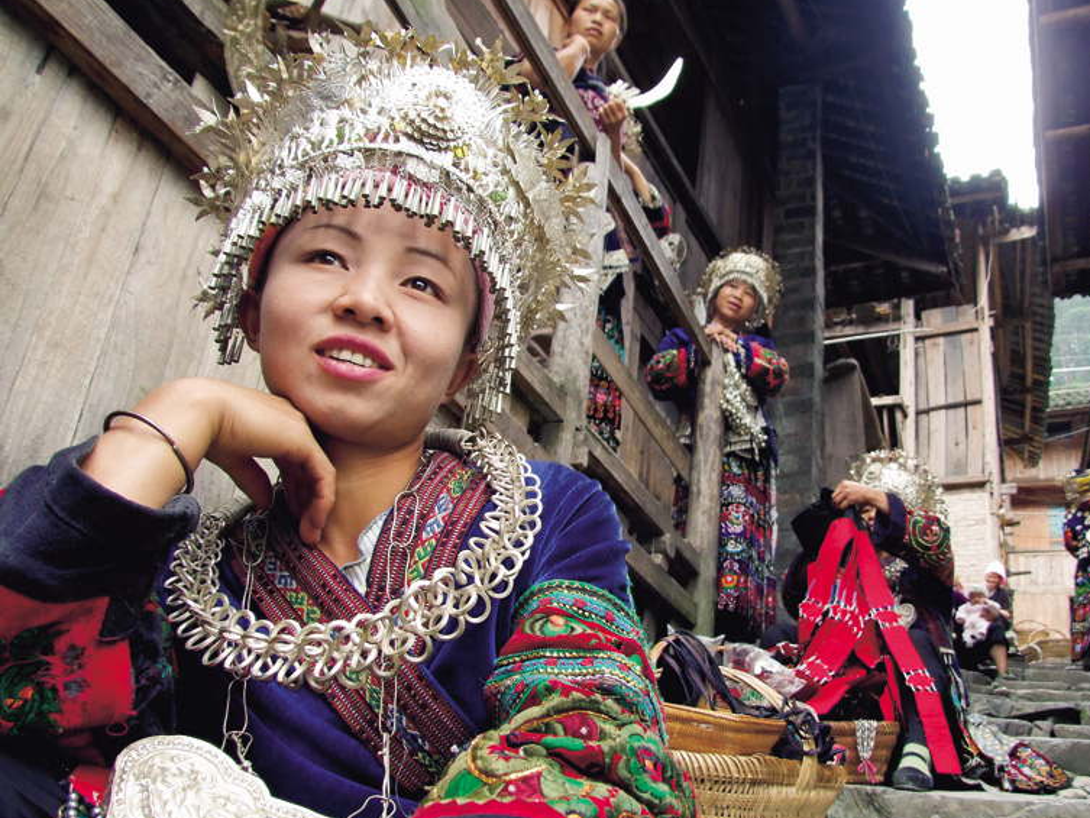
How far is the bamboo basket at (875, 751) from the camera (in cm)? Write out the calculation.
Edges: (830, 732), (900, 732)
Real size ~ 31.5 cm
Apparent size = 900 - 830 = 70 px
Focal length ~ 880 px
Distance from the camera = focal length * real size / apparent size = 880 * 31.5 / 70 = 396.0 cm
